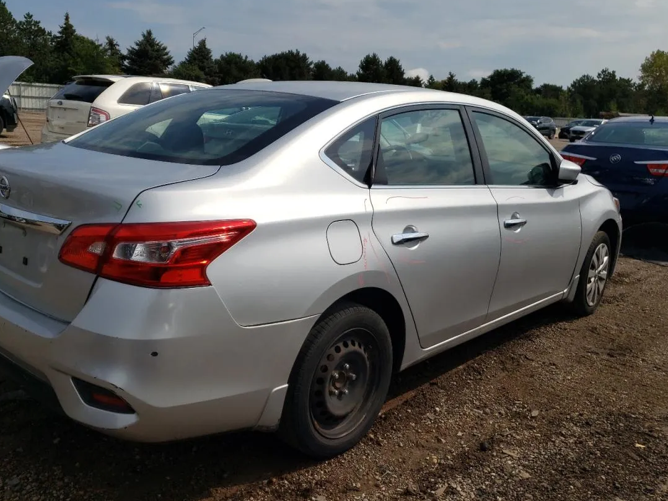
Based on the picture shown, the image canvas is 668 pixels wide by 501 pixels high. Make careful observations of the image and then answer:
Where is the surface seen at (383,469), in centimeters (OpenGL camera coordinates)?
(22, -96, -292)

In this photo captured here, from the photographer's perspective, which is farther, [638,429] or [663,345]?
[663,345]

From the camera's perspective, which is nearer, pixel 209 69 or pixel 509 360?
pixel 509 360

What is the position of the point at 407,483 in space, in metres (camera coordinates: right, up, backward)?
(0.31, -0.99, -2.83)

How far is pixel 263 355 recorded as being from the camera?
7.91 feet

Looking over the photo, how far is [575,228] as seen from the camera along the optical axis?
4509 millimetres

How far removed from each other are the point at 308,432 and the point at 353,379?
34cm

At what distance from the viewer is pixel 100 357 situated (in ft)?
7.10

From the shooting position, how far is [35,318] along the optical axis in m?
2.37

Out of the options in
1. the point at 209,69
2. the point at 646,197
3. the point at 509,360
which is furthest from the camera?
the point at 209,69

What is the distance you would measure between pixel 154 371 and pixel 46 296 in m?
0.53

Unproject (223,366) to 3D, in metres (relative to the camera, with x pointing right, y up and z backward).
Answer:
(-0.39, -0.41, -2.32)

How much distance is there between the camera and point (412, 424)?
11.0 ft

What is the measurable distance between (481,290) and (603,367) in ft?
4.29

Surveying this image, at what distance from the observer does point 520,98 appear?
78.5 meters

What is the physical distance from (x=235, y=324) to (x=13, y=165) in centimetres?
117

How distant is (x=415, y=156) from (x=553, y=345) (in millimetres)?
2064

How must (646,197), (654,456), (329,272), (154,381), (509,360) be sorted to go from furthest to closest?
(646,197), (509,360), (654,456), (329,272), (154,381)

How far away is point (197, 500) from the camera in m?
2.60

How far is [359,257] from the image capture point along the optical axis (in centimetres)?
272

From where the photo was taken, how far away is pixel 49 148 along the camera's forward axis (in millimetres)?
2935

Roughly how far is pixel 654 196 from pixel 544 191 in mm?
3541

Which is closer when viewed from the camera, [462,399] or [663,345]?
[462,399]
